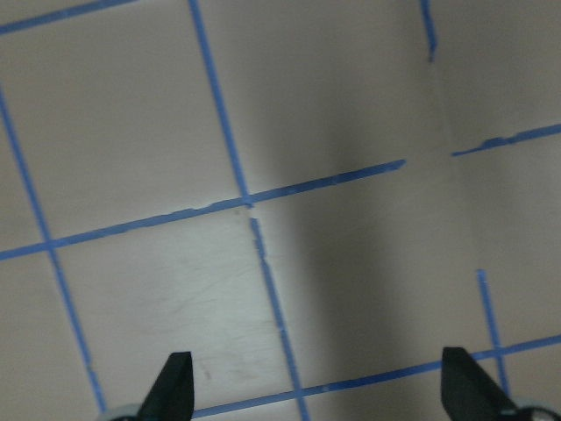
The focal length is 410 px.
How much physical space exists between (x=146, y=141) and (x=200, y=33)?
133 millimetres

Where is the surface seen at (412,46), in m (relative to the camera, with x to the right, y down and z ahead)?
(0.141, -0.180, 0.444)

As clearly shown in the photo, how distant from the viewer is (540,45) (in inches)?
17.41

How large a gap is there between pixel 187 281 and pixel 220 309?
0.051 meters

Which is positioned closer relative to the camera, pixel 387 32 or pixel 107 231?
pixel 387 32

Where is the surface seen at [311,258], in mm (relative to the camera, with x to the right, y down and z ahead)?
(33, 54, 472)

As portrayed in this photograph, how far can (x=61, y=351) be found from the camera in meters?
0.491

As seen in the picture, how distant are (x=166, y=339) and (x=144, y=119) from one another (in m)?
0.259

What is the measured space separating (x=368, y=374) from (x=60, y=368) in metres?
0.374

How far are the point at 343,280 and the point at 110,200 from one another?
0.935 ft

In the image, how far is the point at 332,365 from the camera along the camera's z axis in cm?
48.6

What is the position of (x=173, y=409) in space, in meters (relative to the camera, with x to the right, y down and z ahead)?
(-0.033, 0.059, 0.121)

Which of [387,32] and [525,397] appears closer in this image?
[387,32]

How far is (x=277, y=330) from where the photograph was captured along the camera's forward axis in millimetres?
482

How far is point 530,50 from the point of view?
44.3 centimetres

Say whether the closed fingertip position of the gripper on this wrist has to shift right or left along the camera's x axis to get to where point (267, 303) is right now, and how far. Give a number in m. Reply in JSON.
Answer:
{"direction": "left", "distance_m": 0.030}

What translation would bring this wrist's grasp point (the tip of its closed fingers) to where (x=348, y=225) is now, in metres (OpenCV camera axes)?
(0.063, -0.042, 0.307)

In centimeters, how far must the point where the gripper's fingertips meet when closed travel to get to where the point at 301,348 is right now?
34.1

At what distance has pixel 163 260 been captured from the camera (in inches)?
18.72

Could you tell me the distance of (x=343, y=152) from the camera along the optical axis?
458mm

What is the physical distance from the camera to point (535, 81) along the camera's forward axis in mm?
446

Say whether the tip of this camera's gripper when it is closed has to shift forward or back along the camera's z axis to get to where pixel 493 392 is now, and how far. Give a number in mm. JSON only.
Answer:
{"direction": "back", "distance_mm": 47}

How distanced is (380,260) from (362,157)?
121 mm

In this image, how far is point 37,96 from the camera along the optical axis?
45.6cm

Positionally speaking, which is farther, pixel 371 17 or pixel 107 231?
pixel 107 231
